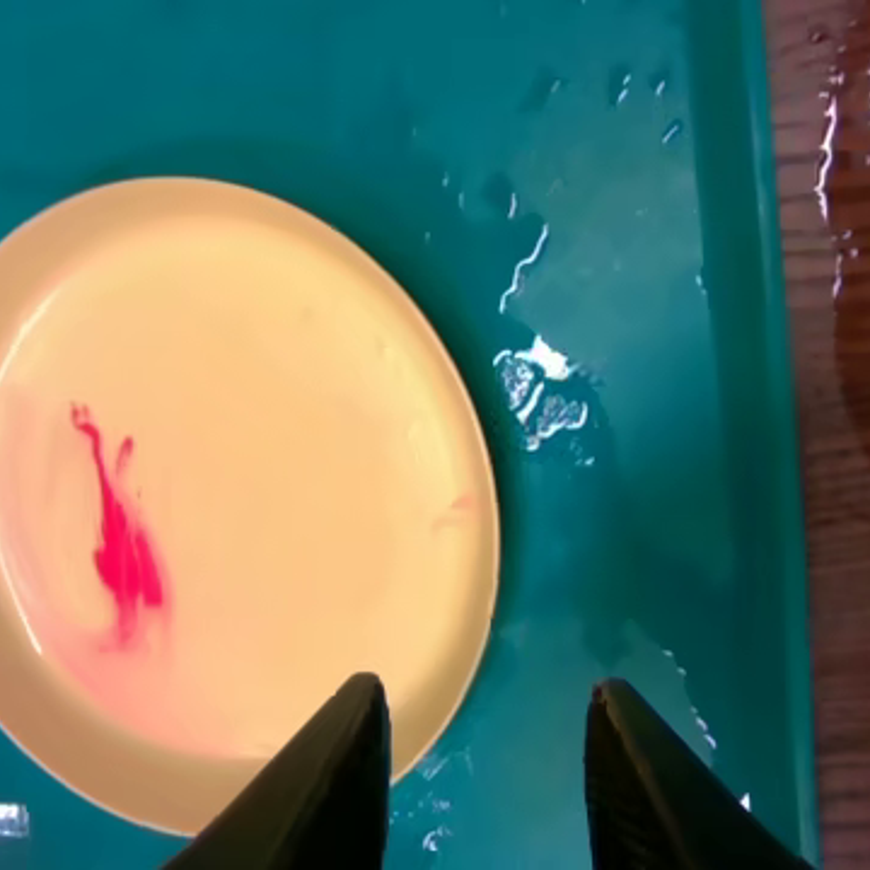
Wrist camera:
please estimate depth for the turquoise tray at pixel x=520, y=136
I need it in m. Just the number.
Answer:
0.201
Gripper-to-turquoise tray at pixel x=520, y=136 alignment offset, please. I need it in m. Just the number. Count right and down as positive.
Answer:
0.009, -0.057
